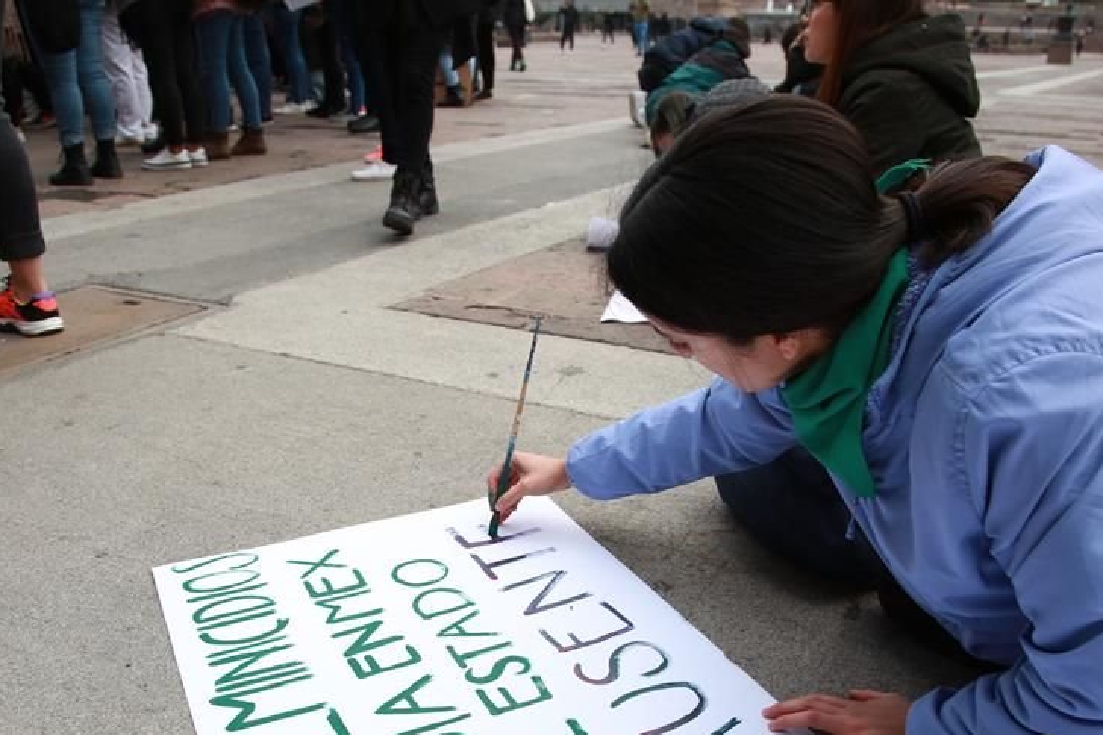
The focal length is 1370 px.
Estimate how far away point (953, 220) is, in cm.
114.1
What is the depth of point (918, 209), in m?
1.145
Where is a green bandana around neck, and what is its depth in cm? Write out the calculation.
Position in the image: (847, 385)
Endpoints: (823, 464), (899, 249)
Span in pixels = √((899 − 823)² + (464 − 249)²) = 228 px
True span ≈ 19.6 cm
Depth = focal length × true span ÷ span in pixels = 1370 × 19.6 ÷ 228 = 117.8 cm
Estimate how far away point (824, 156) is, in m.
1.074
